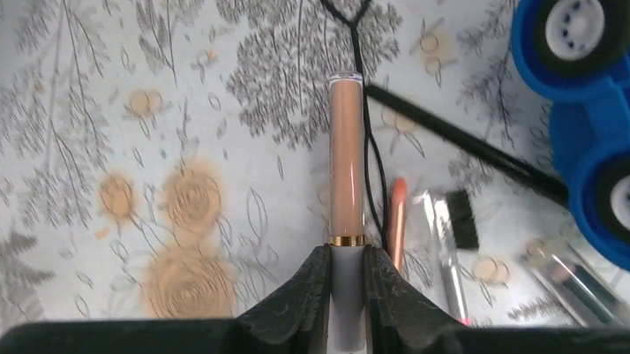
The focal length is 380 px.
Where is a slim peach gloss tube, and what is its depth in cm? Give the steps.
Location: (344, 83)
Opposite edges: (346, 72), (347, 351)
Apparent size = √((347 − 346)² + (351 − 72)²) = 279 px
Actual size ≈ 10.6 cm
Distance = focal length × actual size ÷ apparent size = 380 × 10.6 ÷ 279 = 14.4 cm
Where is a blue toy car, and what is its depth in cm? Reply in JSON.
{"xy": [604, 54], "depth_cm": 9.2}
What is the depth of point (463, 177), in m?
0.15
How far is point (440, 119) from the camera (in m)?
0.15
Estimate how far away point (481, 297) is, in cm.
14.6
